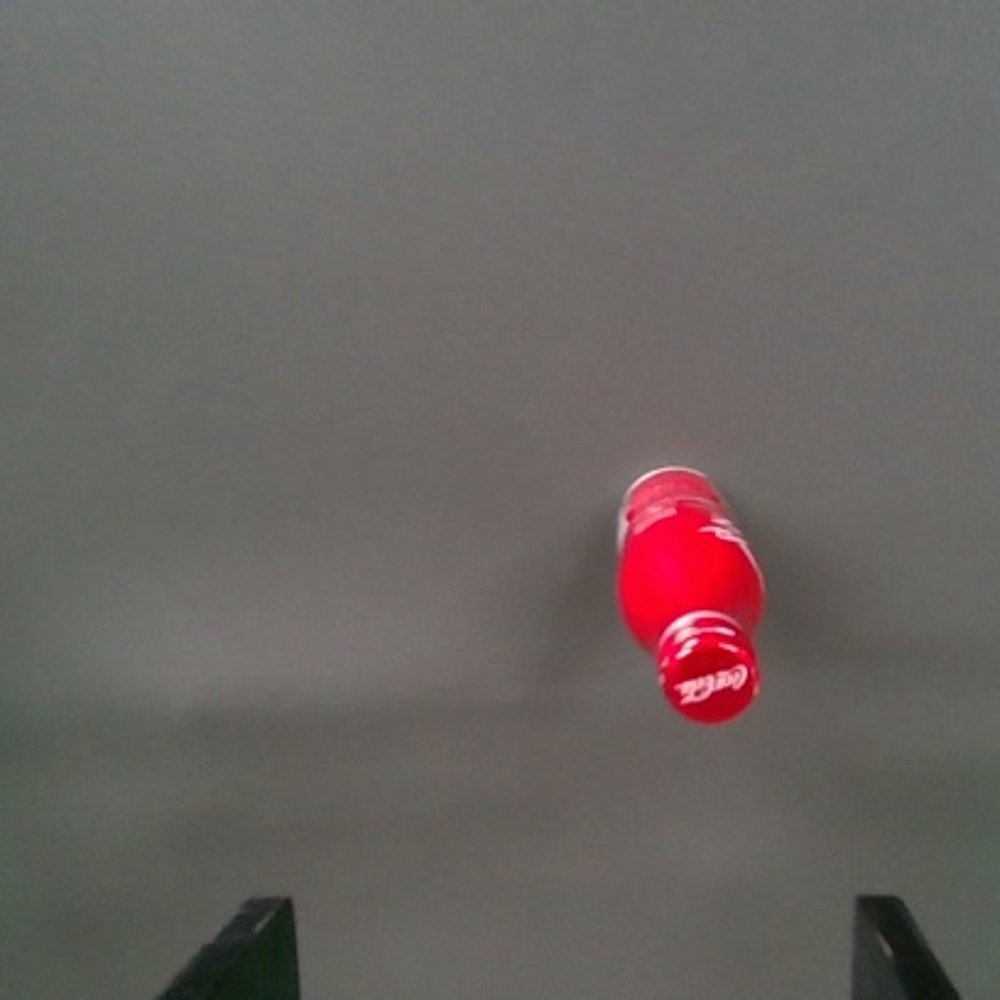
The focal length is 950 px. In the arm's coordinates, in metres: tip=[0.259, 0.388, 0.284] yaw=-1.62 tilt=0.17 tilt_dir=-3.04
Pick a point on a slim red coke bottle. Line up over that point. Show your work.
Slim red coke bottle: at (692, 589)
Where the gripper would land: (587, 515)
Gap right in the picture ≈ 0.035 m
Gap up in the picture ≈ 0.008 m (measured in the arm's xy plane; from this camera angle, the point appears below the landing spot)
Picture right, in the arm's axes = (cos(yaw), sin(yaw)) = (cos(-1.62), sin(-1.62)) = (-0.049, -0.999)
Picture up, in the arm's axes = (-sin(yaw), cos(yaw)) = (0.999, -0.049)
Move = gap right × picture right + gap up × picture up = 0.035 × (-0.049, -0.999) + 0.008 × (0.999, -0.049) = (0.006, -0.035) m
Goal = tip + move = (0.259, 0.388) + (0.006, -0.035) = (0.265, 0.353) m
Distance to move = √(0.006² + (-0.035)²) = 0.036 m
Lined up to begin with (within 0.02 m)? 0.036 ≥ 0.02, so no
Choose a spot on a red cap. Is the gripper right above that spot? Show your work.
Red cap: at (707, 667)
Where the gripper would land: (587, 515)
Gap right in the picture ≈ 0.035 m
Gap up in the picture ≈ -0.002 m
Picture right, in the arm's axes = (cos(yaw), sin(yaw)) = (cos(-1.62), sin(-1.62)) = (-0.049, -0.999)
Picture up, in the arm's axes = (-sin(yaw), cos(yaw)) = (0.999, -0.049)
Move = gap right × picture right + gap up × picture up = 0.035 × (-0.049, -0.999) + (-0.002) × (0.999, -0.049) = (-0.004, -0.035) m
Goal = tip + move = (0.259, 0.388) + (-0.004, -0.035) = (0.255, 0.353) m
Distance to move = √((-0.004)² + (-0.035)²) = 0.035 m
Lined up (within 0.02 m)? 0.035 ≥ 0.02, so no
